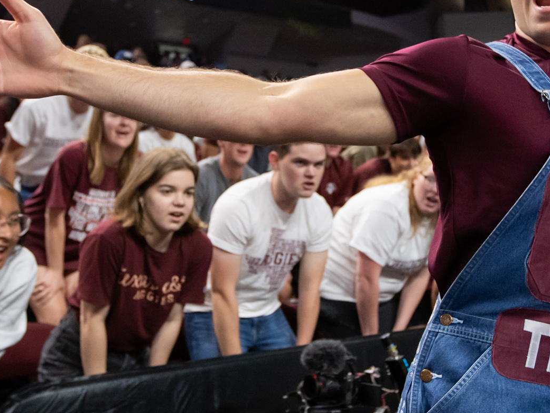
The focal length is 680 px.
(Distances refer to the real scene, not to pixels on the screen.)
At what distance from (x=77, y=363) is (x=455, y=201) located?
251 centimetres

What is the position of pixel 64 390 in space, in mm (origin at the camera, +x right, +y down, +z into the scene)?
(-659, 583, 2290)

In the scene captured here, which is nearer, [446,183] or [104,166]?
[446,183]

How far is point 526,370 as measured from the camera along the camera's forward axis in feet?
3.67

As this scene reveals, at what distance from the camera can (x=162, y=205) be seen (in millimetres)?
3173

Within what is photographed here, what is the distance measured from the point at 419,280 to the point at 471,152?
10.1 ft

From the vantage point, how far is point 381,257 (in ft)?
12.2

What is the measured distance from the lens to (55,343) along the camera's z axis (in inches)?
130

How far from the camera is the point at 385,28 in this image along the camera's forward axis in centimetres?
2038

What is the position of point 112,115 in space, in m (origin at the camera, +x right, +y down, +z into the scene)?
(-0.91, -0.52, 3.99)

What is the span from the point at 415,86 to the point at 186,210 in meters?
2.23

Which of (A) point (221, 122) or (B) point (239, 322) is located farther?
(B) point (239, 322)

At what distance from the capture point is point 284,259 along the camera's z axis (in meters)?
3.64

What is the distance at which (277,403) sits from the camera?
2.71 meters

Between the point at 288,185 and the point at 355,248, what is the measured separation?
613 mm

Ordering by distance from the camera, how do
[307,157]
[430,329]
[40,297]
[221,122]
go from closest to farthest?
[221,122], [430,329], [307,157], [40,297]

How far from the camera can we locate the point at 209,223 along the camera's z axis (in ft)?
12.4

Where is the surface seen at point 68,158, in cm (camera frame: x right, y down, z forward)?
(-113, -27, 397)

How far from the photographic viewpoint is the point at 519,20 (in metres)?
1.35

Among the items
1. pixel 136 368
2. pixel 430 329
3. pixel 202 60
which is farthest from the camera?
pixel 202 60

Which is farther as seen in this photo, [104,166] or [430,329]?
[104,166]

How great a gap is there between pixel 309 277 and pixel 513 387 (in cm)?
263

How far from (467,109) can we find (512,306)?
348mm
